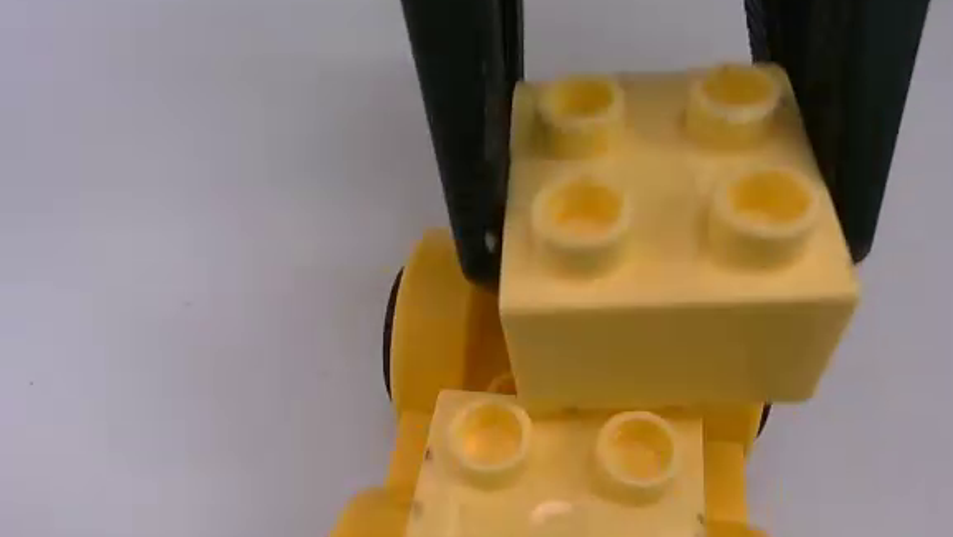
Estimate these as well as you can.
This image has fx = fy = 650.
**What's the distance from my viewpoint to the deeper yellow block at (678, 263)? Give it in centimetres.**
roughly 6.2 centimetres

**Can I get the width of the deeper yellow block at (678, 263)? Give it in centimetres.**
roughly 3.3 centimetres

